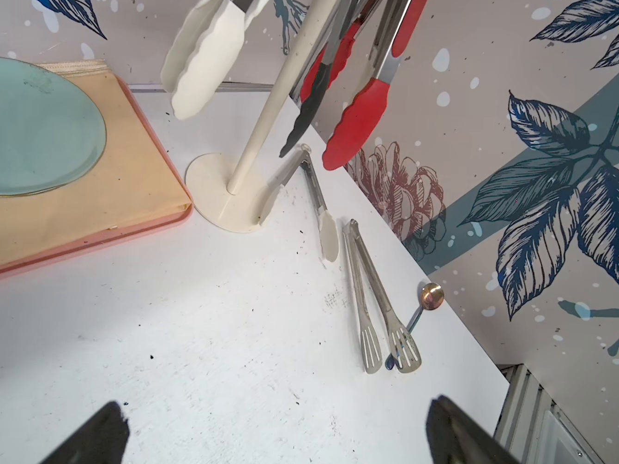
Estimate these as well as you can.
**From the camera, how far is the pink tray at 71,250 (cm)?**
29.1 centimetres

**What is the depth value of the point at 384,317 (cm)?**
49.2 centimetres

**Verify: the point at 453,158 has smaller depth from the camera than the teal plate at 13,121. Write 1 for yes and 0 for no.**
0

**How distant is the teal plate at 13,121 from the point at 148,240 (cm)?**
19.8 centimetres

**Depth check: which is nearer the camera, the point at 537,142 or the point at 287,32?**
the point at 537,142

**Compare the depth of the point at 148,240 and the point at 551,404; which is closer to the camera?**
the point at 148,240

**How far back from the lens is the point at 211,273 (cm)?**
37.5 centimetres

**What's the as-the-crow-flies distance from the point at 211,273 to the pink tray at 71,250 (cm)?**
15.1 centimetres

